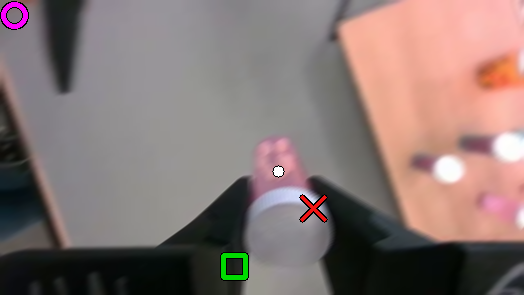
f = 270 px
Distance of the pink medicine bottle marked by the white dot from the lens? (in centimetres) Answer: 11.7
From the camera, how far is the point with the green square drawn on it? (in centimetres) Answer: 6.9
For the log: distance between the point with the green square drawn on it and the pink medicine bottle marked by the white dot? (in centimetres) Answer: 5.5
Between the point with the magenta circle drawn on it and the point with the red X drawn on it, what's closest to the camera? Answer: point with the red X drawn on it
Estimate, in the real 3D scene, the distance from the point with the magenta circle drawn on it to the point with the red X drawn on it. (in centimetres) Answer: 59.6
